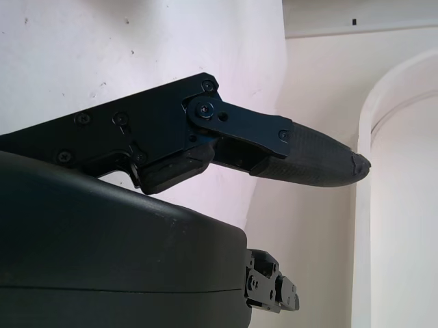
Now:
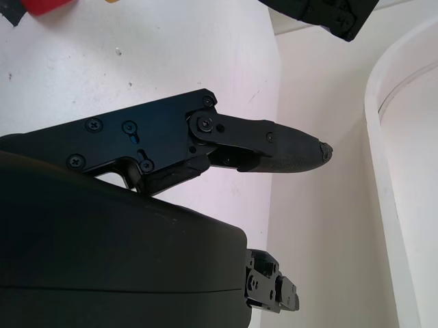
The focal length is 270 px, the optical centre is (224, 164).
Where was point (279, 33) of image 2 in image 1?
[289, 38]
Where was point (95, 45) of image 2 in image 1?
[106, 13]
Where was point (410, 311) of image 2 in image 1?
[366, 316]
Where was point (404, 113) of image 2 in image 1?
[396, 134]
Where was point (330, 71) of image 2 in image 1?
[332, 83]
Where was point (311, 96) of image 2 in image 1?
[310, 103]
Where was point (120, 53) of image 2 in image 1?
[127, 22]
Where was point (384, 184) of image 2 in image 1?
[364, 197]
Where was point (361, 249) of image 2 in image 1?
[333, 255]
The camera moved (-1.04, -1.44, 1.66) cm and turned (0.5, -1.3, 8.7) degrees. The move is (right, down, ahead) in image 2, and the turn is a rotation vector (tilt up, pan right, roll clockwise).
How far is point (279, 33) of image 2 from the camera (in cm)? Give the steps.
Same point in image 1: (289, 38)
Lens distortion: small
Corrected for the turn = (289, 38) rotated by (-0.5, 1.3, -8.7) degrees = (276, 31)
Disparity in x = 276 − 279 = -3 px, too small to triangulate
Estimated depth ≈ 126.6 cm
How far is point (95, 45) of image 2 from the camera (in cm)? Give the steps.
Same point in image 1: (106, 13)
Lens distortion: small
Corrected for the turn = (106, 13) rotated by (-0.5, 1.3, -8.7) degrees = (93, 36)
Disparity in y = 36 − 45 = -9 px, too small to triangulate
Estimated depth ≈ 19.7 cm
